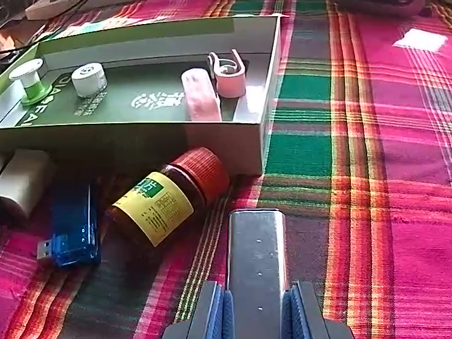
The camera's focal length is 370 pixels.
Quick check: width of the bottle @ column 172, row 194 (mm)? Digits only. 27
Estimate how far from the lens the bottle @ column 172, row 194 is. [mm] Digits only. 160
